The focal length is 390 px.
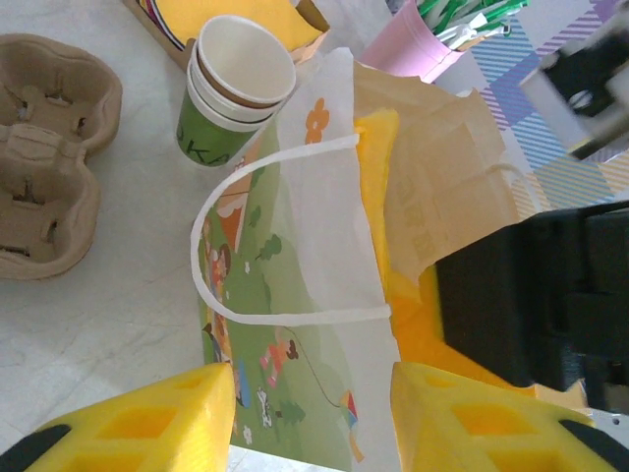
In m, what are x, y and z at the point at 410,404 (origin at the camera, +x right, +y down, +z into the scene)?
(0.020, 0.034, 0.077)

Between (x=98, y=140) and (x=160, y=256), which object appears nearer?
(x=98, y=140)

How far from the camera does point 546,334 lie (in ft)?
0.441

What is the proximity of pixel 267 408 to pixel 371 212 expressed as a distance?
15.7cm

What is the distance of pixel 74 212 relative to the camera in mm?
298

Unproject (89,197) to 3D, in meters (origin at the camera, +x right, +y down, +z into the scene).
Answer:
(-0.174, -0.032, 0.305)

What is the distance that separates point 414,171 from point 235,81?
17.3 centimetres

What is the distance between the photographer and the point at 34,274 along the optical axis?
0.270m

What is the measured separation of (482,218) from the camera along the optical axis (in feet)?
0.831

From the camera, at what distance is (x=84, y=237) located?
11.48 inches

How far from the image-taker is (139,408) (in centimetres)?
7.0

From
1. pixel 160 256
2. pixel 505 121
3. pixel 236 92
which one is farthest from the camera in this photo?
pixel 505 121

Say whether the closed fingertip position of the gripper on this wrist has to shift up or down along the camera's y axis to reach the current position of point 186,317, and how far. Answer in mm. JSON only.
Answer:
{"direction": "down", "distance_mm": 41}

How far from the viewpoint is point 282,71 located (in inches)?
13.57

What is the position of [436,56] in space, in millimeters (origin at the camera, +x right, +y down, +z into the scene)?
(166, -235, 498)

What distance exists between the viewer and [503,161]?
24.8cm

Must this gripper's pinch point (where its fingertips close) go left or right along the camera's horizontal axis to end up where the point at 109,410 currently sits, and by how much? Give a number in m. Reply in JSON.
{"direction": "left", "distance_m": 0.036}

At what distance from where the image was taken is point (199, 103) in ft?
1.097

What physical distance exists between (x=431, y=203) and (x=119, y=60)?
1.220 feet

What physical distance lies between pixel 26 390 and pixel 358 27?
70.1cm

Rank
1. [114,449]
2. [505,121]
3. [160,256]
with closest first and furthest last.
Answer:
[114,449], [160,256], [505,121]

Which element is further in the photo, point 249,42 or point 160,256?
point 160,256

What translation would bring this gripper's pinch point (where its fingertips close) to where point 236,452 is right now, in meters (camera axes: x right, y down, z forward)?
(-0.067, 0.160, 0.254)

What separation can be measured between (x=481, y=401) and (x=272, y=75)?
1.084ft

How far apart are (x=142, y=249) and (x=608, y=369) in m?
0.355

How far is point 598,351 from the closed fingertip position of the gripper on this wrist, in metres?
0.087
